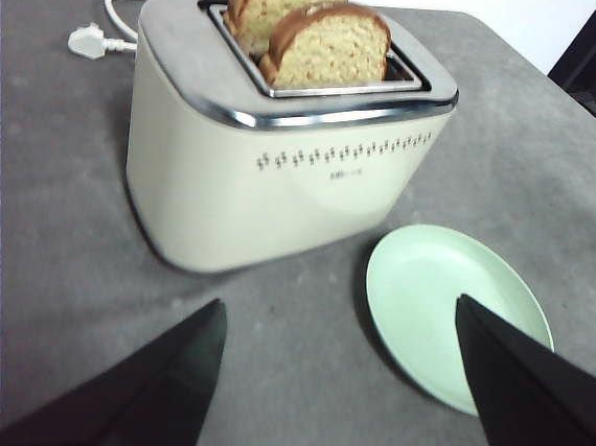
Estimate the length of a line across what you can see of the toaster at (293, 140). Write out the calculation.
Actual size ≈ 25.1 cm
Endpoints: (130, 126), (426, 153)
Size in the image = √((426 − 130)² + (153 − 126)²) = 297 px
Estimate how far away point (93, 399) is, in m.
0.077
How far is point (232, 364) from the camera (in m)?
0.371
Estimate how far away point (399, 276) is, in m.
0.493
